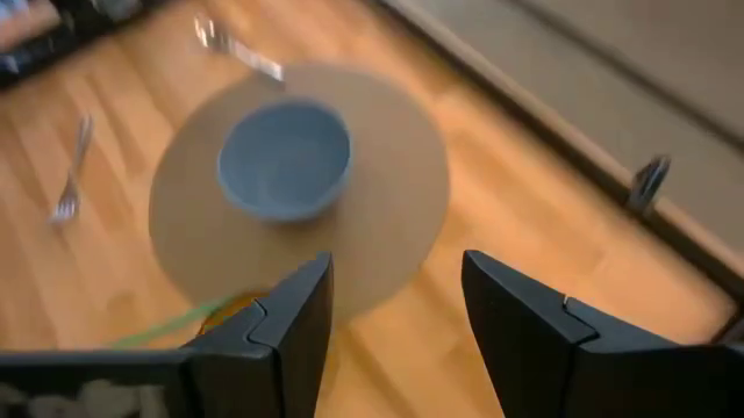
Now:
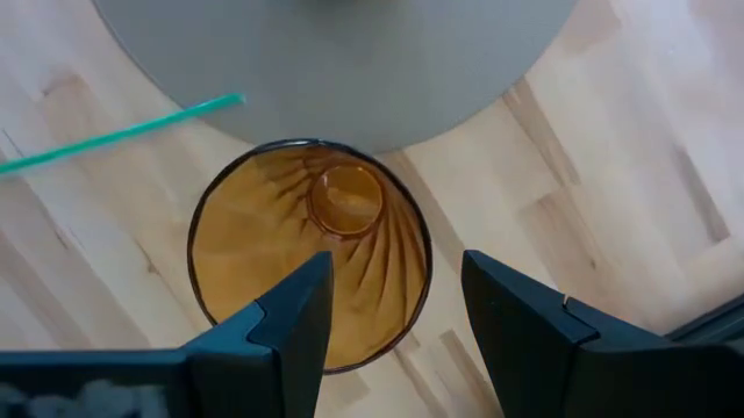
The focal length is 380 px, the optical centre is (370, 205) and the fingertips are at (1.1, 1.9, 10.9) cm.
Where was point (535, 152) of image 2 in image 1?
[441, 317]
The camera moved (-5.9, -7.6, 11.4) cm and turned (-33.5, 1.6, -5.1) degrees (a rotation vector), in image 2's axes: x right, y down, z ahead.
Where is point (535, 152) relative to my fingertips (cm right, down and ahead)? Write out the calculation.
Match in image 1: (441, 317)
Lens distortion: small
Corrected for the turn = (441, 317) rotated by (33.5, -1.6, 5.1) degrees = (430, 94)
Parallax in x = 430 - 535 = -105 px
Pixels from centre = 430 - 370 = 60 px
Depth = (focal length × move right - pixels from centre × move ahead) / parallax = (380 × (-5.9) - 60 × 11.4) / (-105) = (-2242 - 684) / (-105) = -2926 / (-105) = 27.9 cm
Right of the camera = (x - centre x) × depth / focal length = (535 - 370) × 27.9 / 380 = 12.1 cm
Down from the camera = (y - centre y) × depth / focal length = (152 - 205) × 27.9 / 380 = -3.9 cm
Offset = (right, down, depth) - fingertips = (12.1, -3.9, 27.9) - (1.1, 1.9, 10.9) = (11.0, -5.8, 17.0) cm
Would the fingertips close on that exact spot? no
